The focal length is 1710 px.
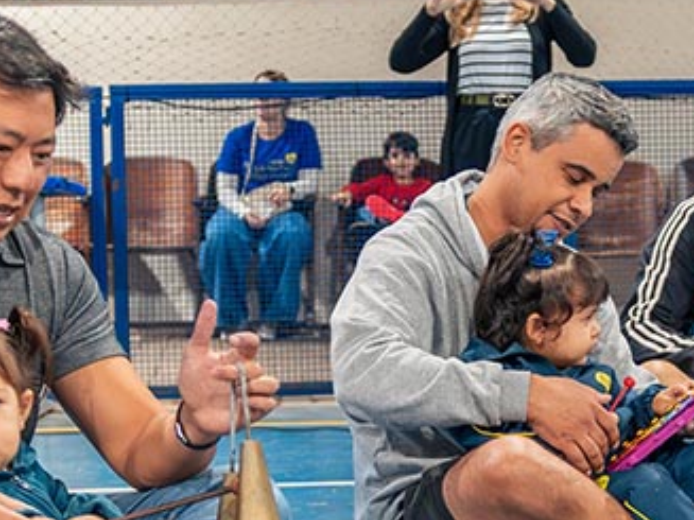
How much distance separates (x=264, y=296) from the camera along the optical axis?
7013mm

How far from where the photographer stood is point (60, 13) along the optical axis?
10960 mm

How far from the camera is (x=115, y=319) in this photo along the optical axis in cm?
694

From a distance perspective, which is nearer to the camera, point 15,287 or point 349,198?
point 15,287

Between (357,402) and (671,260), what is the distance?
5.05 ft

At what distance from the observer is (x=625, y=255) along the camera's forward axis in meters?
7.02

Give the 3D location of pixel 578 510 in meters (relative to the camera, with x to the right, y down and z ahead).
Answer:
(0.44, 0.47, 3.21)

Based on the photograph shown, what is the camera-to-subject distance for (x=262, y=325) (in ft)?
23.2

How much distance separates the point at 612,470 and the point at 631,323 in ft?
3.94

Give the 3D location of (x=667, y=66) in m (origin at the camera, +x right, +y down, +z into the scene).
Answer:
(2.09, -1.26, 11.18)

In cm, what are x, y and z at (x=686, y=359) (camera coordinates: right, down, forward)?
(86, 25, 433)

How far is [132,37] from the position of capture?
1096cm

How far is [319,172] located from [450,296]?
3.55 metres

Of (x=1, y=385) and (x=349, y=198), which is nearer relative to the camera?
(x=1, y=385)

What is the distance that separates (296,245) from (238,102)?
757 millimetres

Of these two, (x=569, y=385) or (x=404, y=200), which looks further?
(x=404, y=200)

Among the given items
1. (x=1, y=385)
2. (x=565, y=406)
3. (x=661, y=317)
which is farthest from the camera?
(x=661, y=317)

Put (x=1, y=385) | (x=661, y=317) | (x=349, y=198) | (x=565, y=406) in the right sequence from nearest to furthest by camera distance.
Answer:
(x=1, y=385), (x=565, y=406), (x=661, y=317), (x=349, y=198)

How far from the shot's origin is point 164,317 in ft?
23.0

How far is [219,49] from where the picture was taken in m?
11.0

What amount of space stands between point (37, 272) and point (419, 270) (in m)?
0.88

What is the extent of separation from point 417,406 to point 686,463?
61 centimetres

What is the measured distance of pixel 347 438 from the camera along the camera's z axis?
20.3ft
